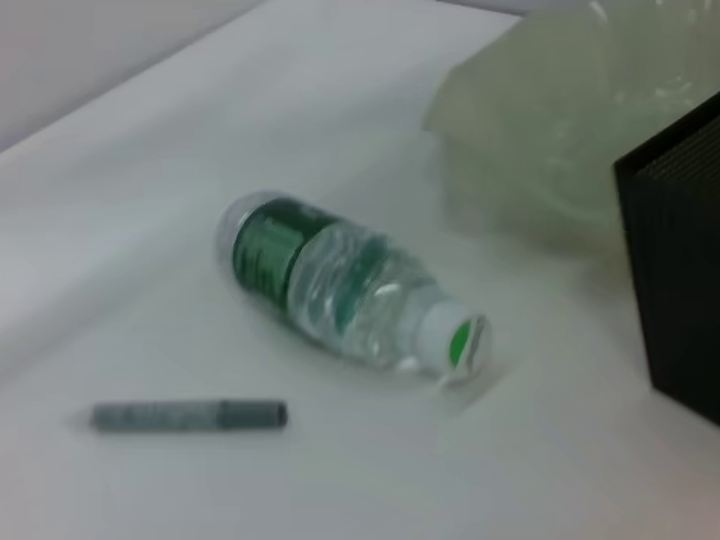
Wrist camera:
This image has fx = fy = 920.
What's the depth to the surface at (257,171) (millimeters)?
Around 658 millimeters.

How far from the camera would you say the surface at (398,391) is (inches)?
Around 17.1 inches.

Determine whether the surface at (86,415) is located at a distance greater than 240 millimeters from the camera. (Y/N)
Y.

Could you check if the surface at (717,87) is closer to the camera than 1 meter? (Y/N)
Y.

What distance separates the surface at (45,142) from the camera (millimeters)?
Around 834 millimeters.

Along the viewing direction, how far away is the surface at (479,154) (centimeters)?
Around 51.9 centimeters.

